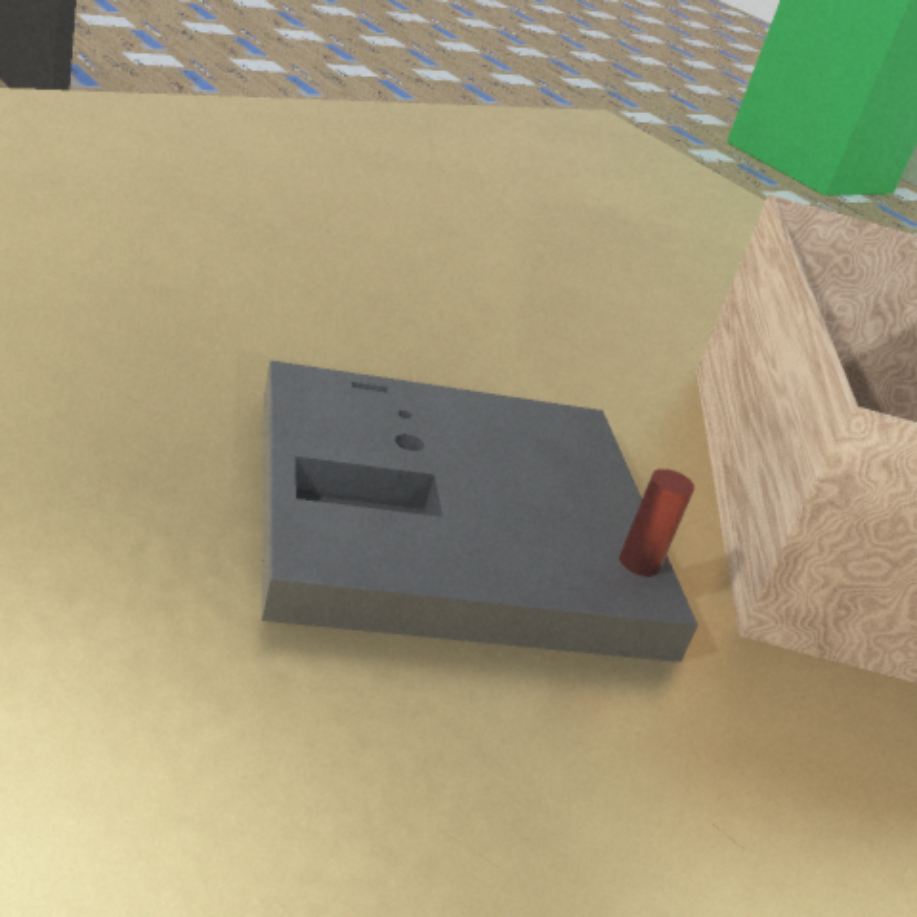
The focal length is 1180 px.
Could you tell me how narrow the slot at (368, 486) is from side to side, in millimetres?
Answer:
23
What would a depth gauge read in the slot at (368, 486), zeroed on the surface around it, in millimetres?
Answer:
14
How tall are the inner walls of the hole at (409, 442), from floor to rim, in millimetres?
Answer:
5
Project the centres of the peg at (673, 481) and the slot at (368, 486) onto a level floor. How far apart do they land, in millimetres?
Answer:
89
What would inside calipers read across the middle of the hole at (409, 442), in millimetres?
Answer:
10
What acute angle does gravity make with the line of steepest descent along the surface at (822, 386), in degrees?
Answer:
0
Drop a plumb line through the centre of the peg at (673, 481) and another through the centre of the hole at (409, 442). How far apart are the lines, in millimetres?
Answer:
87
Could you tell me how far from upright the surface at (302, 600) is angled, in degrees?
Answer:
0
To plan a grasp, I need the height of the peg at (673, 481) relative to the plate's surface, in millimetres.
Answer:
32
